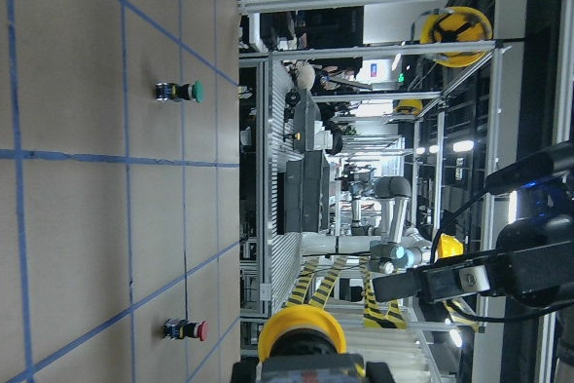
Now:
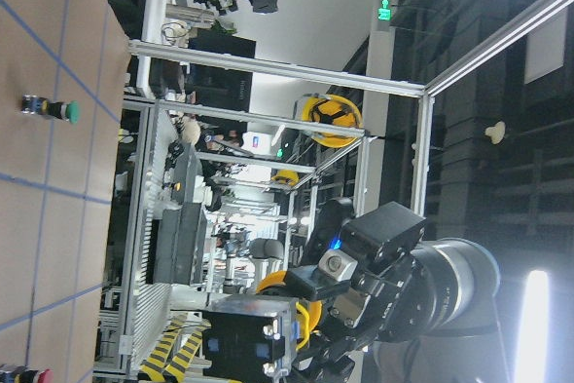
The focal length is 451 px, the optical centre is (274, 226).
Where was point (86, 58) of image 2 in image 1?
[202, 33]
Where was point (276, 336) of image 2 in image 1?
moved
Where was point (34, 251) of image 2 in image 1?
[182, 221]
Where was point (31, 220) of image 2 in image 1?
[176, 195]
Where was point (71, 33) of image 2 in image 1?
[187, 12]
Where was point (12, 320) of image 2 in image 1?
[172, 282]
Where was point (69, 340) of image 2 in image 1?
[218, 293]
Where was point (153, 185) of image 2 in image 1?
[274, 139]
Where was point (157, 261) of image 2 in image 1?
[285, 213]
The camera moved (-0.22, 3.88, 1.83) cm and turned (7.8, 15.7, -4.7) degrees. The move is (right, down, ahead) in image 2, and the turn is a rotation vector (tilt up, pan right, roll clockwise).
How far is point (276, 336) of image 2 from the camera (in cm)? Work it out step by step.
Same point in image 1: it moved, so can't triangulate
Depth by eye ~ 27.6 cm
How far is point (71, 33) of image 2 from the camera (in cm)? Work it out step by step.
Same point in image 1: (187, 12)
Lens distortion: small
Corrected for the turn = (187, 12) rotated by (-7.8, -15.7, 4.7) degrees = (74, 57)
Disparity in y = 57 - 33 = 24 px
Pixels from centre = 57 - 226 = -169 px
Depth = (focal length * move down - pixels from centre * move ahead) / disparity = (451 * 3.88 - (-169) * 1.83) / 24 = (1749.88 - (-309.27)) / 24 = 2059.15 / 24 = 85.8 cm
